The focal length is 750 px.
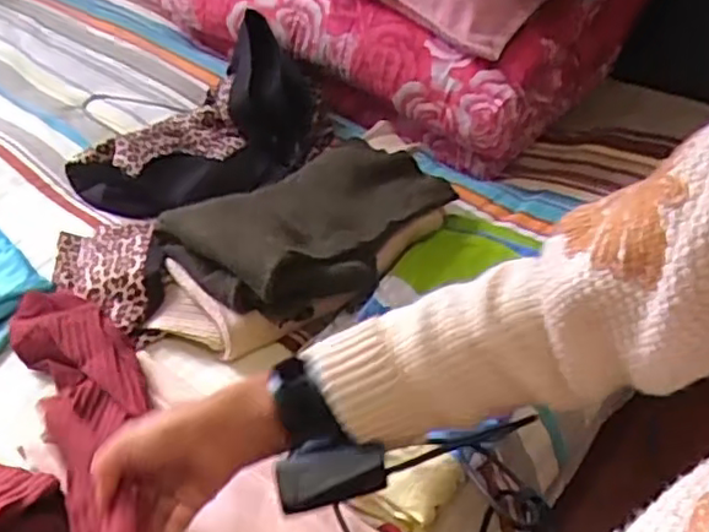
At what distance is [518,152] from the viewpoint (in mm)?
1012

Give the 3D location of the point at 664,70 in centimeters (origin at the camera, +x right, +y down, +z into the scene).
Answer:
(44.8, -28.2, 115.7)

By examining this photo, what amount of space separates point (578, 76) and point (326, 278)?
497mm

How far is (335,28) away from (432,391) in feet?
2.07

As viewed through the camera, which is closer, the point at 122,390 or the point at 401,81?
the point at 122,390

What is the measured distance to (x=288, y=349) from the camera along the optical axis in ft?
2.36

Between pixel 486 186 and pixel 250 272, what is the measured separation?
0.38 m

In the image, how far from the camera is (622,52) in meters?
1.10

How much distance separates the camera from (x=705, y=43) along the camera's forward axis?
3.791 feet

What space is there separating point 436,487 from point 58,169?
0.58 m

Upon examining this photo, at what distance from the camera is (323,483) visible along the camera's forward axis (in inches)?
17.39

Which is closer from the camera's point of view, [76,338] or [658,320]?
[658,320]

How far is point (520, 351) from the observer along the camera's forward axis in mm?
439

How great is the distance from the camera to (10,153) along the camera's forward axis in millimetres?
884

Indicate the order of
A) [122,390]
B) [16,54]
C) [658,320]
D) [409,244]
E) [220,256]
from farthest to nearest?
[16,54], [409,244], [220,256], [122,390], [658,320]

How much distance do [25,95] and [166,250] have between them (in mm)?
419

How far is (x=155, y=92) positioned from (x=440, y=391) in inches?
28.25

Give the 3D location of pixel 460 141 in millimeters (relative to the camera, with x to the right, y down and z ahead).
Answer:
(125, -147, 929)

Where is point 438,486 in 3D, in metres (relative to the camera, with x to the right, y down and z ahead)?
(0.064, 0.169, 0.571)

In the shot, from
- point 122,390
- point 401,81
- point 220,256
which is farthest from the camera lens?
point 401,81

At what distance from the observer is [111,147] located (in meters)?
0.85

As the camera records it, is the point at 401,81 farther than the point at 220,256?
Yes

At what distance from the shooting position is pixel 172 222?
0.74m
